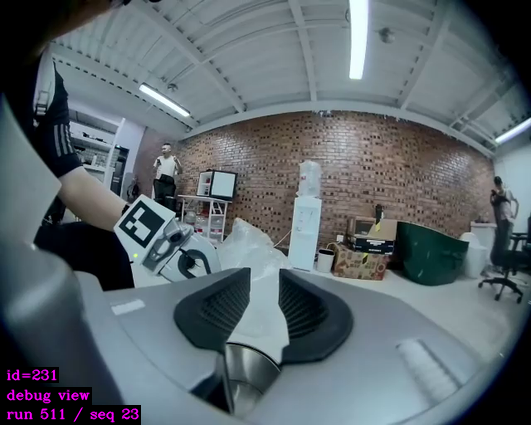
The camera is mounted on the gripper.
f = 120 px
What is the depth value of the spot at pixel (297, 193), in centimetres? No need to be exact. approximately 146 centimeters
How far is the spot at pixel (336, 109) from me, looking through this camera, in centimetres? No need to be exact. approximately 164 centimeters
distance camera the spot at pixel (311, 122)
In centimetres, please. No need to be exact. approximately 177 centimeters
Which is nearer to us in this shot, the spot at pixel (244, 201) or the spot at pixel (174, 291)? the spot at pixel (174, 291)
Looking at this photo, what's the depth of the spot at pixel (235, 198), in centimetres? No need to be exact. approximately 218 centimeters
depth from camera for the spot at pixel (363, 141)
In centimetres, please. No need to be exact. approximately 146 centimeters
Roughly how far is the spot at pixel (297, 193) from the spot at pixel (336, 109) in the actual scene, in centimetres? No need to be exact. approximately 174 centimeters
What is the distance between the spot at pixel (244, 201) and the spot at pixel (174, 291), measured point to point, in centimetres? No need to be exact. approximately 207 centimeters
